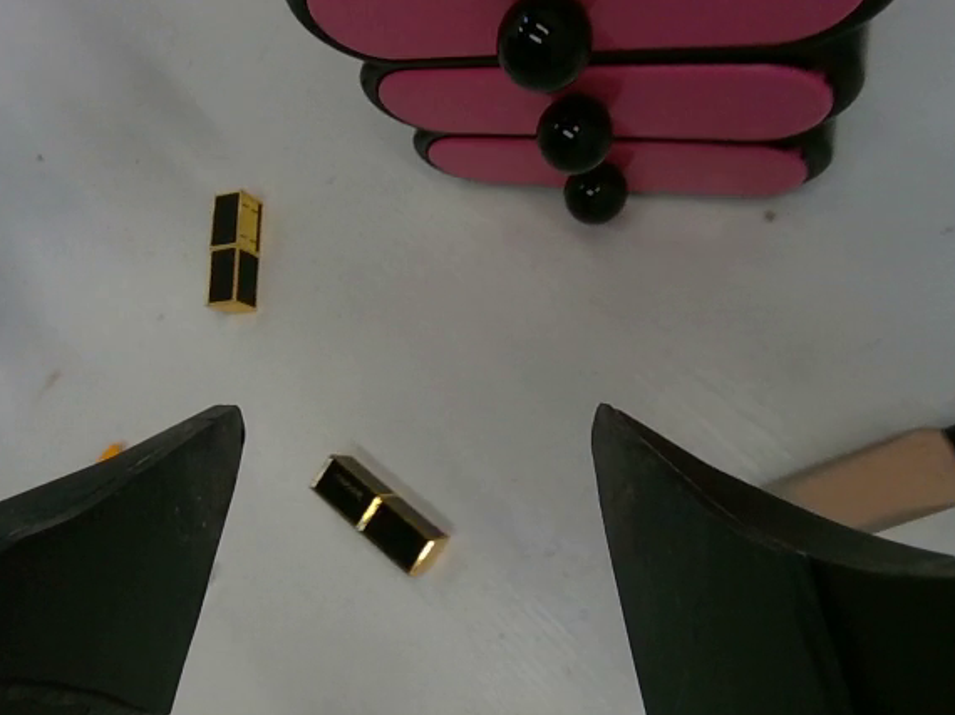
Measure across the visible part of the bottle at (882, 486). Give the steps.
Actual span ≈ 3.2 cm
Edges: (869, 446), (896, 525)
Span in the image = √((896 − 869)² + (525 − 446)²) = 83 px
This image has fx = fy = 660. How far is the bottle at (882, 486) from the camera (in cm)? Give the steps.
Depth = focal length × actual span ÷ span in the image = 660 × 3.2 ÷ 83 = 25.4 cm
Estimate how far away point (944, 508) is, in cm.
25.2
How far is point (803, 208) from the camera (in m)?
0.313
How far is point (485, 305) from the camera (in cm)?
36.3
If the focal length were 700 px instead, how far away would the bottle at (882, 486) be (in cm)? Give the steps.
Depth = focal length × actual span ÷ span in the image = 700 × 3.2 ÷ 83 = 27.0 cm
